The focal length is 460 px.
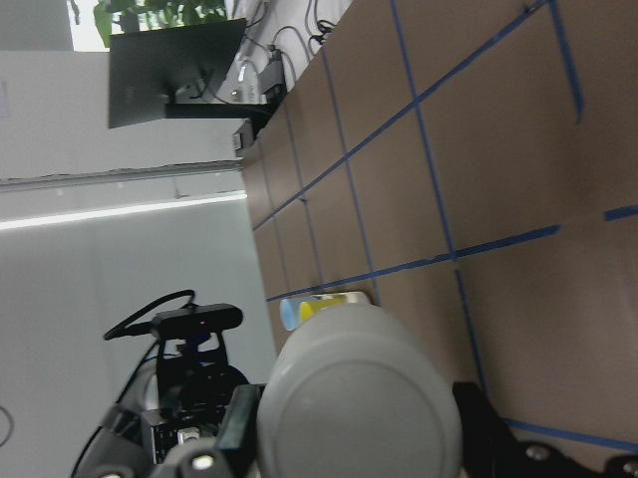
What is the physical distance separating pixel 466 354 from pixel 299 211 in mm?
605

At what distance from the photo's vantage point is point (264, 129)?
51.45 inches

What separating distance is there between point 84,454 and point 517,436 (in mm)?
536

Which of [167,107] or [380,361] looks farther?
[167,107]

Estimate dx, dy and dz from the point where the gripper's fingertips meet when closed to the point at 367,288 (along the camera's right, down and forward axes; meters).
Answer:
(0.074, 0.044, 0.762)

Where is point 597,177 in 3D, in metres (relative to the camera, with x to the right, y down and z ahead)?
(0.276, -0.059, 0.464)

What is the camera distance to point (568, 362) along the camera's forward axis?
1.737 ft

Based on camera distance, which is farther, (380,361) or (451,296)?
(451,296)

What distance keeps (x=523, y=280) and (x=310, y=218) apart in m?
0.62

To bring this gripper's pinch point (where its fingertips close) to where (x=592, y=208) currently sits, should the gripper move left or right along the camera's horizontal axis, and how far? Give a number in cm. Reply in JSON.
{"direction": "right", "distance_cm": 26.5}

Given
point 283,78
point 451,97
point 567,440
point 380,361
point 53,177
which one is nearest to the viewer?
point 380,361

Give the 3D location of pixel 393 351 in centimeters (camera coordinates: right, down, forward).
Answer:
(2.0, 3.3, 13.3)

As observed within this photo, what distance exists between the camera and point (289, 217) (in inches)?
48.91

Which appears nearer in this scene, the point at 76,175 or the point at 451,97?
the point at 451,97

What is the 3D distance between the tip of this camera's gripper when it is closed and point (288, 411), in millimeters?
38

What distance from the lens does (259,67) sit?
4.421 feet

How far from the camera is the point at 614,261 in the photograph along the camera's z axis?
46.2 centimetres

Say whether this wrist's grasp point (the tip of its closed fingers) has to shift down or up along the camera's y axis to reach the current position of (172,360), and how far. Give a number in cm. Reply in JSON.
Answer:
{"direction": "down", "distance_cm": 5.7}

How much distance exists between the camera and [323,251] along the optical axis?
108.3cm

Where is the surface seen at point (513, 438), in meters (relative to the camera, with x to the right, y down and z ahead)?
(0.048, 0.052, 0.117)

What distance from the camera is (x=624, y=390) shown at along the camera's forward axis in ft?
1.55

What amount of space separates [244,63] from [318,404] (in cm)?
141.2

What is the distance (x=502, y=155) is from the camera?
1.863 ft

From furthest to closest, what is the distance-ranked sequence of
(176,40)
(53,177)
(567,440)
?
(53,177)
(176,40)
(567,440)

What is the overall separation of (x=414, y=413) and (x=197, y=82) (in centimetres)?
125.1

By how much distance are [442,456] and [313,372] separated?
0.143ft

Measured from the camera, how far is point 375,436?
131mm
